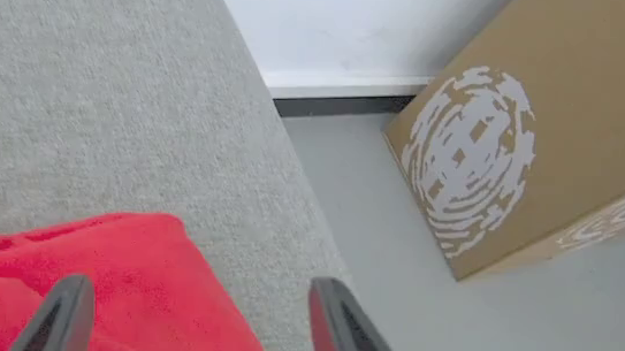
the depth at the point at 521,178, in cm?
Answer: approximately 70.4 cm
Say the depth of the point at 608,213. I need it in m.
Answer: approximately 0.665 m
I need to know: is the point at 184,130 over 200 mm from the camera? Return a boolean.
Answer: true
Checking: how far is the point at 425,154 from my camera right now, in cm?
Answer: approximately 81.2 cm
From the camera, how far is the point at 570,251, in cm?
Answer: approximately 85.0 cm
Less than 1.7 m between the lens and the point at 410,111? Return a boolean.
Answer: true
